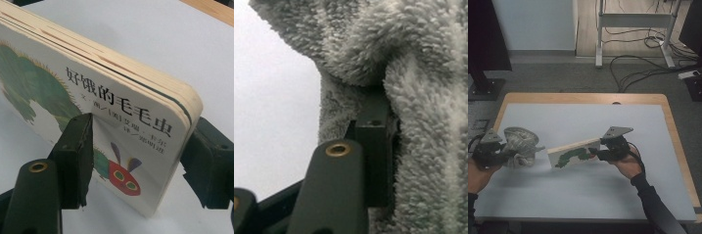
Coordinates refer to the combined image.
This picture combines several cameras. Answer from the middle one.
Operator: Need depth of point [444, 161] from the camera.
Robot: 3.0 inches
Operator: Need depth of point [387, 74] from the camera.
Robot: 3.4 inches
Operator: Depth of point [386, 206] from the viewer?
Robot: 3.3 inches
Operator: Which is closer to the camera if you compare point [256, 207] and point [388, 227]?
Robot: point [256, 207]
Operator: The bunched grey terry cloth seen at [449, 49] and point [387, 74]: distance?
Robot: 0.8 inches
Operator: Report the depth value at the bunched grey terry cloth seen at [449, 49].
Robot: 2.9 inches
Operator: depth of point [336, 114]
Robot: 4.4 inches
